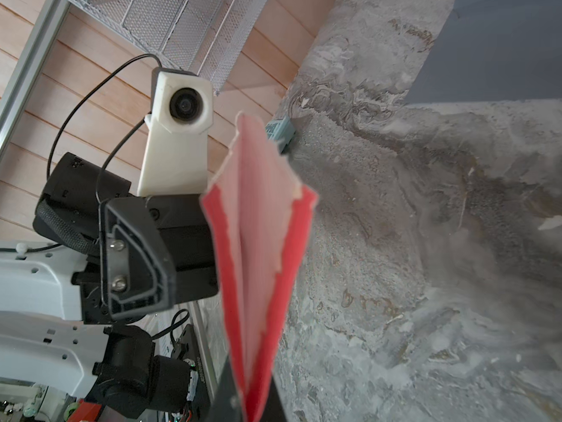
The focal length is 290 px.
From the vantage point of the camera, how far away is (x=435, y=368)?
0.217 meters

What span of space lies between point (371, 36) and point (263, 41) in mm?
262

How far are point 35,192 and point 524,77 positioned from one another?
0.738 meters

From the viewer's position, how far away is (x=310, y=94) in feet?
1.697

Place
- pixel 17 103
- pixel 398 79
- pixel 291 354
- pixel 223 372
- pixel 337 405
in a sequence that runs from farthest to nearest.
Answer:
1. pixel 17 103
2. pixel 398 79
3. pixel 291 354
4. pixel 337 405
5. pixel 223 372

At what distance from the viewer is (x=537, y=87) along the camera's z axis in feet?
0.764

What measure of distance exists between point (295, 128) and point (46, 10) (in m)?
0.458

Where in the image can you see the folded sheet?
(254, 227)

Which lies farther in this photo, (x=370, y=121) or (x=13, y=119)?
(x=13, y=119)

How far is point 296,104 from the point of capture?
0.544 metres

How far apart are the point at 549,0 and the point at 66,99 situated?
26.16 inches

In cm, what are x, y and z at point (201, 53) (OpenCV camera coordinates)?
(-15.5, -28.2, 52.0)

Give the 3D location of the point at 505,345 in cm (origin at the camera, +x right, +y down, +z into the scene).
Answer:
(13.2, 7.4, 19.4)

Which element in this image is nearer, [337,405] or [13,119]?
[337,405]

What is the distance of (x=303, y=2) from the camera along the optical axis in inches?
23.79

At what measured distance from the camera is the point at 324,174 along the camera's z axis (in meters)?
0.398

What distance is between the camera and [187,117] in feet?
0.545

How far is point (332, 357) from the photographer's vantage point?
28.1 cm
